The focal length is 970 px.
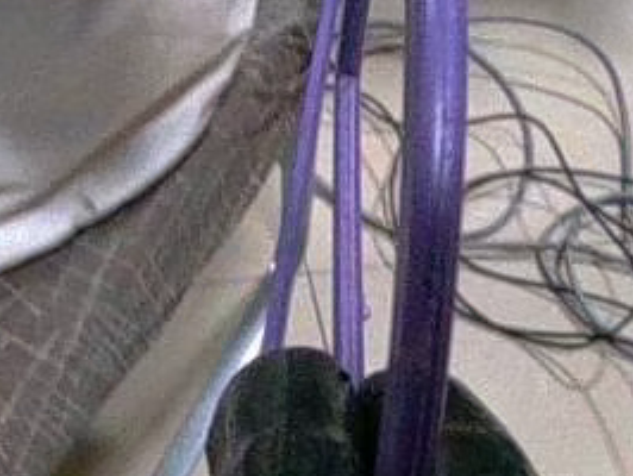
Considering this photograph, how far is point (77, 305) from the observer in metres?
0.426

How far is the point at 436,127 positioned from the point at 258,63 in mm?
469

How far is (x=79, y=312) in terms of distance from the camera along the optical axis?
1.394 feet

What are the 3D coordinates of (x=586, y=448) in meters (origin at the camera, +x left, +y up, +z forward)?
(-0.248, -0.195, 0.879)

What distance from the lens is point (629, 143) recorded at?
1.099 m

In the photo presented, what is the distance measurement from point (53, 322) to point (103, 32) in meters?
0.127

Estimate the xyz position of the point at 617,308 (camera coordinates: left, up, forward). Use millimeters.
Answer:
(-301, -72, 972)

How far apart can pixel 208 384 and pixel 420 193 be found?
82.3cm

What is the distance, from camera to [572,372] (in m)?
0.924

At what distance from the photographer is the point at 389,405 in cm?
6.7

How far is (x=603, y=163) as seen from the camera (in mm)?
1078

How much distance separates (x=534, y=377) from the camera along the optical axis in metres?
0.917

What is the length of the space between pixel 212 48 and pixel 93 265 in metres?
0.114

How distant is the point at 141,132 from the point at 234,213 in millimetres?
97

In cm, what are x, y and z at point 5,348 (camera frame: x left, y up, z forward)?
(13.3, -4.8, 40.5)

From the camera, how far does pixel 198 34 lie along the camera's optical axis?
434 millimetres

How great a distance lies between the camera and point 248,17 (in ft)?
1.542

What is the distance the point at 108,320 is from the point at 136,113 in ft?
0.308

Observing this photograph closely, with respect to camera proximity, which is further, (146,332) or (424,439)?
(146,332)
